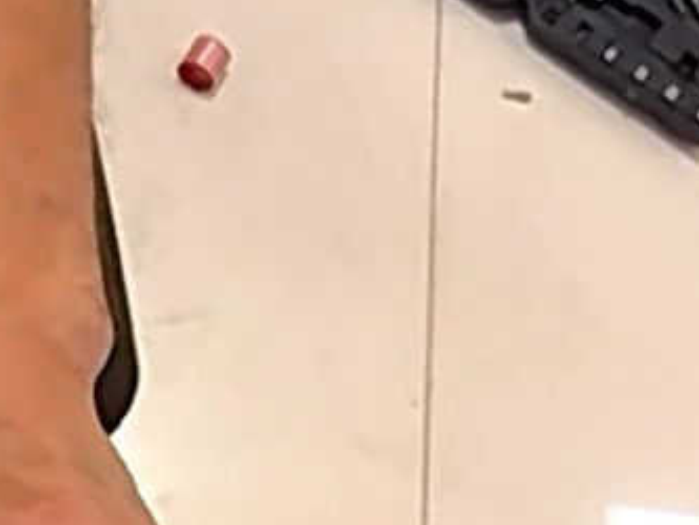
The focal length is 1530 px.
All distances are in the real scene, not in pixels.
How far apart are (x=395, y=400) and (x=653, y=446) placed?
18.1 centimetres

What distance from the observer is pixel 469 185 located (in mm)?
1176

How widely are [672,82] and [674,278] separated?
0.537ft

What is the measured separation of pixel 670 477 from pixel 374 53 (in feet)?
1.303

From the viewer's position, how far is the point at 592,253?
115.8 cm

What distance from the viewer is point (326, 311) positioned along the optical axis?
1128mm

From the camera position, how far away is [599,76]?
48.67 inches

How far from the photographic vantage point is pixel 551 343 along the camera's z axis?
43.88 inches

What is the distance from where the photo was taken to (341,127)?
1.190m

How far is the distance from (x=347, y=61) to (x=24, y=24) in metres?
0.879

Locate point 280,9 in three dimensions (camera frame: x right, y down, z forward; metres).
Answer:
(-0.056, -0.205, 1.231)

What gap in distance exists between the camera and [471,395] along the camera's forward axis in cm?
109.2

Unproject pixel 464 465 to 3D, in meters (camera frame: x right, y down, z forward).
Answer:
(0.079, 0.139, 1.070)

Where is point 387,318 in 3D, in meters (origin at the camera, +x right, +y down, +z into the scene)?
(0.027, 0.040, 1.126)

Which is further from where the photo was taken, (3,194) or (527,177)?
(527,177)

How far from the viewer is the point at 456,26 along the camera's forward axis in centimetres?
124.1

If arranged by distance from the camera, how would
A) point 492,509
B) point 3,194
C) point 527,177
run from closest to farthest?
point 3,194
point 492,509
point 527,177

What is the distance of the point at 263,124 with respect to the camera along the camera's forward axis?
1186 millimetres

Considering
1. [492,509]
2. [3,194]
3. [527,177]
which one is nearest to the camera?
[3,194]

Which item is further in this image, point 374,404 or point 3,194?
point 374,404

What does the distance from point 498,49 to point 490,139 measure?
87mm

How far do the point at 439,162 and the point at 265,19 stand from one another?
186mm
